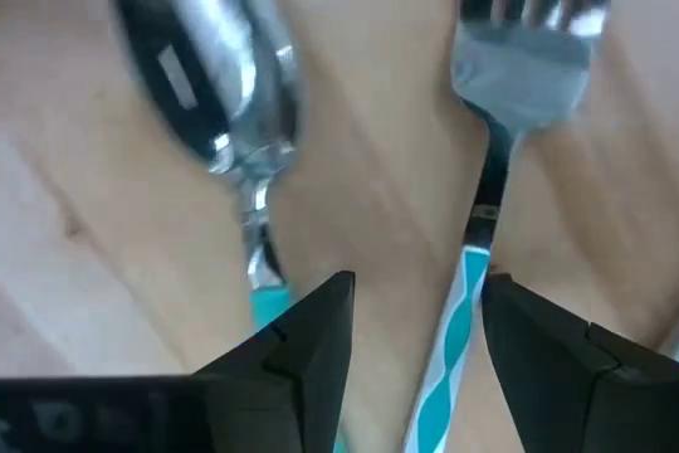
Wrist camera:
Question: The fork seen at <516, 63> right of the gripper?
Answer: yep

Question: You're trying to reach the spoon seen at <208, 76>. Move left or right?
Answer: left

